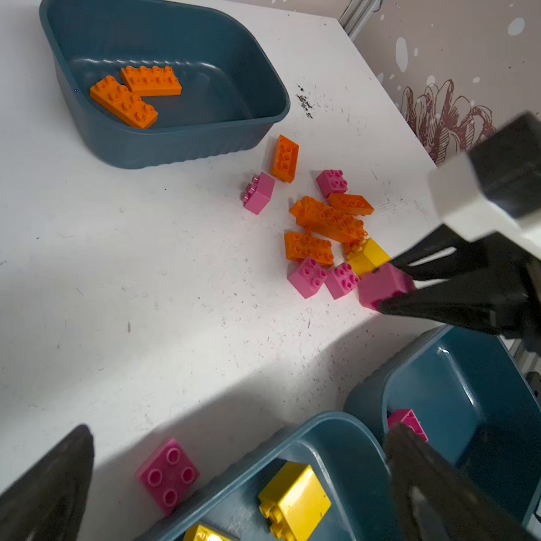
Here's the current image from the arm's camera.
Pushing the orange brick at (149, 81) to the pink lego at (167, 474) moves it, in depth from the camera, closer
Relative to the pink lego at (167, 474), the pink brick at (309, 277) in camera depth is farther.
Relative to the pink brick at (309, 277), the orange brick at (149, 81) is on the left in the image.
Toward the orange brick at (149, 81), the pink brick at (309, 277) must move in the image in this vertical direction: up.
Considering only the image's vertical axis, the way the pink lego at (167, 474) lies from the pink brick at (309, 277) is down.
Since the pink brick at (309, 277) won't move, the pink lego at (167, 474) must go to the right in the image to meet it.
